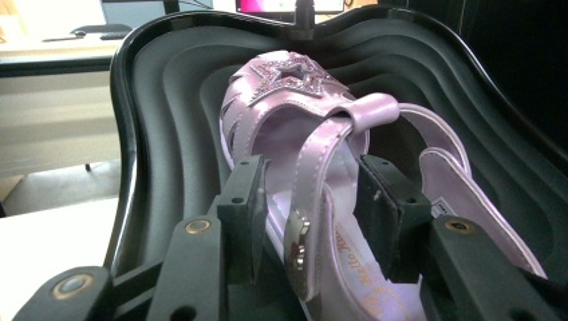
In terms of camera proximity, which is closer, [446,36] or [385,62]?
[385,62]

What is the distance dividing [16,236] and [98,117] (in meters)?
0.914

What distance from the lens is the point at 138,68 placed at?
0.199 metres

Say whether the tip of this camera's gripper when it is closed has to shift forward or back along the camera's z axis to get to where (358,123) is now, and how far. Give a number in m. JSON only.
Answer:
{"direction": "back", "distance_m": 0.033}

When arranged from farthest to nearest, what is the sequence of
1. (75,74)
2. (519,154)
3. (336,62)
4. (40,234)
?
1. (75,74)
2. (40,234)
3. (336,62)
4. (519,154)

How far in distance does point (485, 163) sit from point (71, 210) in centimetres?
44.4

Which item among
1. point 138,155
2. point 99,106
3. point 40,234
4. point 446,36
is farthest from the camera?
point 99,106

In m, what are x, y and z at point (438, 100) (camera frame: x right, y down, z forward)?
(0.115, -0.045, 0.216)

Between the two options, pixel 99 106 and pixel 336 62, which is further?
pixel 99 106

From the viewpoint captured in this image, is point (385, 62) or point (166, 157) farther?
point (385, 62)

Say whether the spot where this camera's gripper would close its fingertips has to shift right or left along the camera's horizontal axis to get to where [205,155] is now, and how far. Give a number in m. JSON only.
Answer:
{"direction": "left", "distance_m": 0.054}

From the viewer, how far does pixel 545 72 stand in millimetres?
1115

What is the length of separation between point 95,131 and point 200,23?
113.8 centimetres

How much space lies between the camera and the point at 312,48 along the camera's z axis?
23.2cm

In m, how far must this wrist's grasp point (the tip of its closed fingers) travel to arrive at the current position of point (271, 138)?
0.041

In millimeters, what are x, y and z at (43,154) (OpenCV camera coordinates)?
(-948, -24, 1134)

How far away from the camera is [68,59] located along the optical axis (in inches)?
35.62

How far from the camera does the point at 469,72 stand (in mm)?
233

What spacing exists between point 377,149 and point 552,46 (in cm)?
136.5

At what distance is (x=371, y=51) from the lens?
0.784 feet

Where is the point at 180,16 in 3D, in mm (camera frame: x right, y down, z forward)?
(-80, -111, 221)

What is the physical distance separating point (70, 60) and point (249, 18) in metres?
0.955

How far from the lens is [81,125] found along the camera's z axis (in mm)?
1106

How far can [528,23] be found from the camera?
112.5 cm

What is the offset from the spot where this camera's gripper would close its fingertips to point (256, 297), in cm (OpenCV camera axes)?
(-2.1, 5.0, 0.9)

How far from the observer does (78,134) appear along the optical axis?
1125mm

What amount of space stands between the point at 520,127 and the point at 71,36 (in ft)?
5.620
